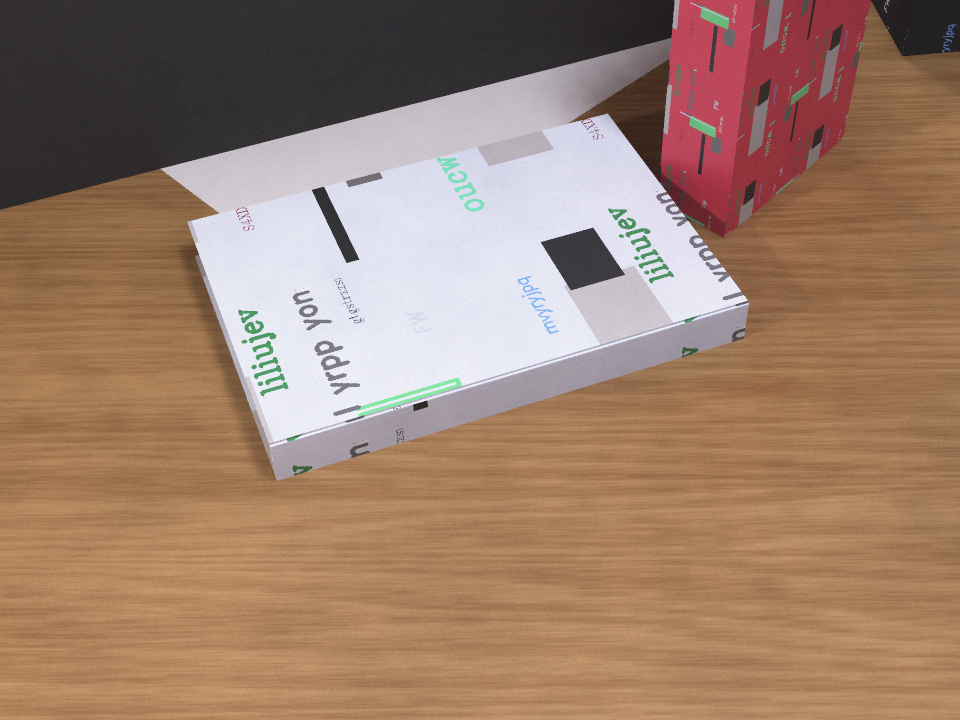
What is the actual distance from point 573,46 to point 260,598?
333 millimetres

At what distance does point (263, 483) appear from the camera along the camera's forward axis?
1.698 feet

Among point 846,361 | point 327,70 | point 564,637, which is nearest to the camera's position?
point 564,637

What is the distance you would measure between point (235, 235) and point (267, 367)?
78 mm

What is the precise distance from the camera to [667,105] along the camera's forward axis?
582 mm

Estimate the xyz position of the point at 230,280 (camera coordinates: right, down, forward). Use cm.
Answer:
(-9.9, -3.2, 56.4)

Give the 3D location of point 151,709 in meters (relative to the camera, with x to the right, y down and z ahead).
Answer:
(-0.105, 0.112, 0.454)

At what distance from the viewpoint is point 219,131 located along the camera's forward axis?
2.113 ft

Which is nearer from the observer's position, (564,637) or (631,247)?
(564,637)

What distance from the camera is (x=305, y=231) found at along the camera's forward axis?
58.3 cm

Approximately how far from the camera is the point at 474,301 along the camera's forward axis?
55.2 cm

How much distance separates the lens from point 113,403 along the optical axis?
1.793ft

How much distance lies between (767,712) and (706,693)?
0.78 inches

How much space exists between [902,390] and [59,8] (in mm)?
367

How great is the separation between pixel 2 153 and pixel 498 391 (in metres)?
0.248

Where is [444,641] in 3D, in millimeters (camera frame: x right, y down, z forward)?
(-12, 93, 469)

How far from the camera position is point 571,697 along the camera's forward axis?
1.489ft

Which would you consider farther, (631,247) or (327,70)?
(327,70)

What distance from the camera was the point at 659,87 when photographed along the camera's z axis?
680 mm

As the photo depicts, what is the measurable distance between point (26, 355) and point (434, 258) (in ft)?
0.549

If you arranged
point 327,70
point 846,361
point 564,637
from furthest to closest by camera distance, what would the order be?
point 327,70 → point 846,361 → point 564,637

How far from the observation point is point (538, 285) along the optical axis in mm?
557

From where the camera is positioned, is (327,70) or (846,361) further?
(327,70)
